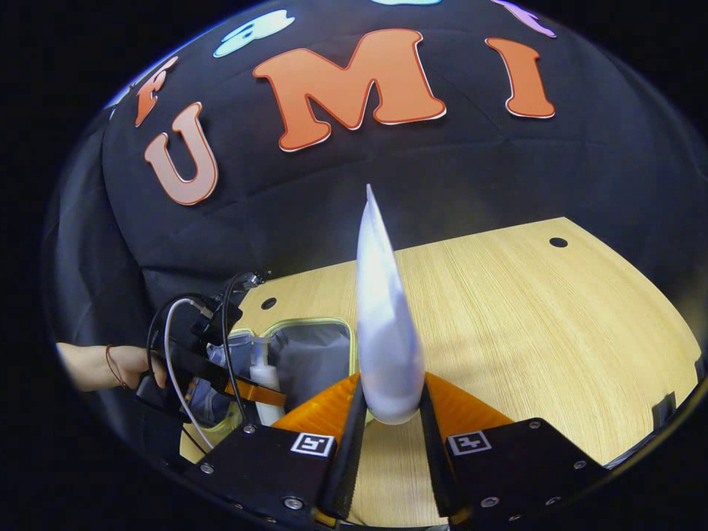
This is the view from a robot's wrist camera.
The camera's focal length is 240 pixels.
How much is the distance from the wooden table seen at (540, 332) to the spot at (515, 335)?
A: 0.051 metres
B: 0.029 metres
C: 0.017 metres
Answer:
A
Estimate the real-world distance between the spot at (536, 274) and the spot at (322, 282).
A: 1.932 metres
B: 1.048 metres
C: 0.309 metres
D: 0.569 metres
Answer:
D
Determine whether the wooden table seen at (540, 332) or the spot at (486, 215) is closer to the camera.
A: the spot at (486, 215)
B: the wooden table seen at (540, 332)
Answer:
B
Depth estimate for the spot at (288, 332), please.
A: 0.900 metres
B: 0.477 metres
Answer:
B
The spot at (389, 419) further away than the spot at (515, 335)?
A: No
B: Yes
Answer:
A
